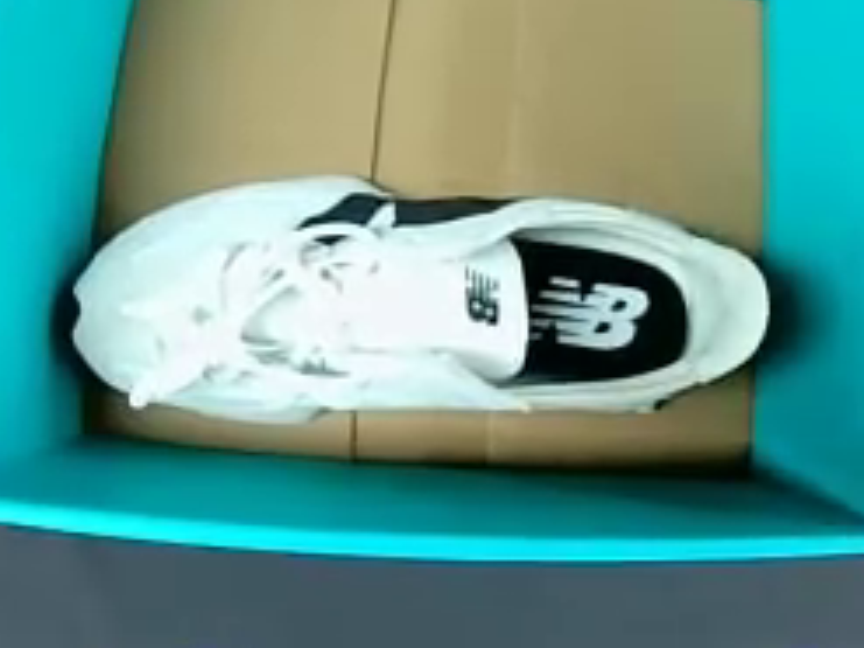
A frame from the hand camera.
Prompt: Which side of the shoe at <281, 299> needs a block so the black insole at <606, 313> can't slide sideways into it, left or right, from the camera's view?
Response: Right.

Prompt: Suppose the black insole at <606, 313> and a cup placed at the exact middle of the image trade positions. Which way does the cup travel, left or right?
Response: Right.

